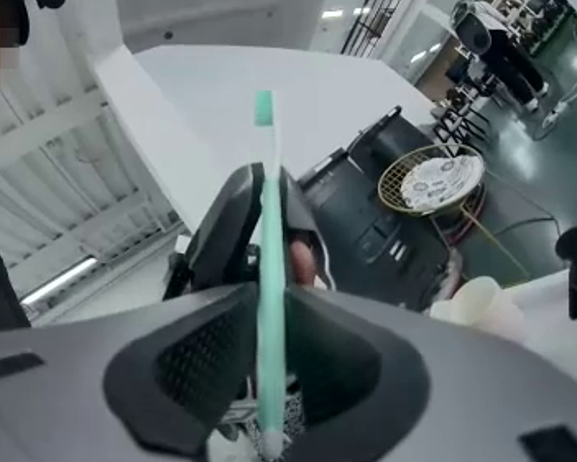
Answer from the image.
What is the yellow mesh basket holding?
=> A white, roundish item with dark markings is in the yellow mesh basket.
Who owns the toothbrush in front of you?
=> I can't tell from the photo.
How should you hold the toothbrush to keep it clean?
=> Grip it by the handle, avoiding the bristles.
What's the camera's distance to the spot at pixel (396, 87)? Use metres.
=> 3.04 meters
